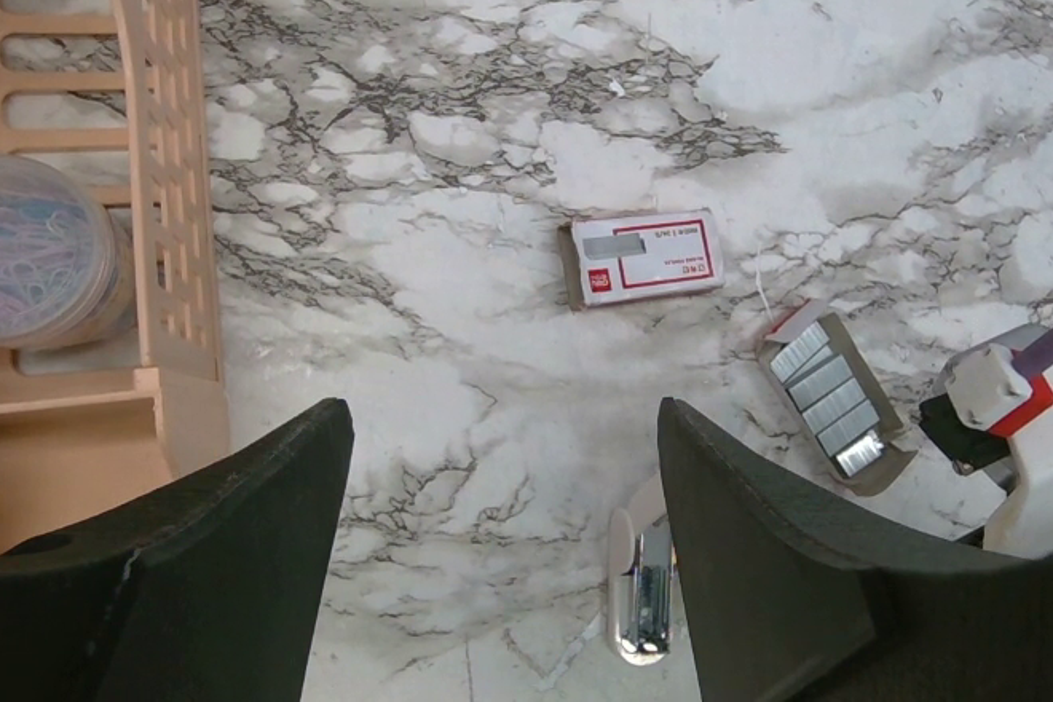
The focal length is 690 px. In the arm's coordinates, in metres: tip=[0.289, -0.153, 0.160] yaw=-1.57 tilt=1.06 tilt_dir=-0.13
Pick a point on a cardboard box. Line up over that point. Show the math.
Cardboard box: at (640, 256)
Spot straight below the gripper: (433, 430)
Offset right in the picture ~ 0.086 m
Offset up in the picture ~ 0.076 m
Picture right, in the arm's axes = (cos(yaw), sin(yaw)) = (cos(-1.57), sin(-1.57)) = (0.001, -1.000)
Picture up, in the arm's axes = (-sin(yaw), cos(yaw)) = (1.000, 0.001)
Move = offset right * picture right + offset up * picture up = 0.086 * (0.001, -1.000) + 0.076 * (1.000, 0.001) = (0.076, -0.086) m
Target = tip + move = (0.289, -0.153) + (0.076, -0.086) = (0.365, -0.239) m
Length of the move = sqrt(0.076**2 + (-0.086)**2) = 0.115 m
Already lined up (within 0.02 m)? 0.115 >= 0.02, so no
